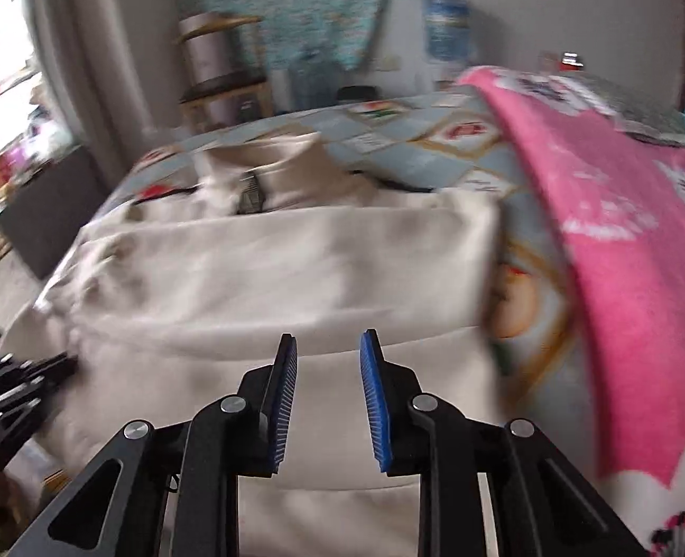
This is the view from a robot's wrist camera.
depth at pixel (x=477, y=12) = 49.6in
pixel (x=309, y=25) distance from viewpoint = 57.7in
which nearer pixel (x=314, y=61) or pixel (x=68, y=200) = Pixel (x=68, y=200)
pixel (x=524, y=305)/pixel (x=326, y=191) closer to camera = Pixel (x=524, y=305)
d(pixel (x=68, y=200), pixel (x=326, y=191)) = 58.7in
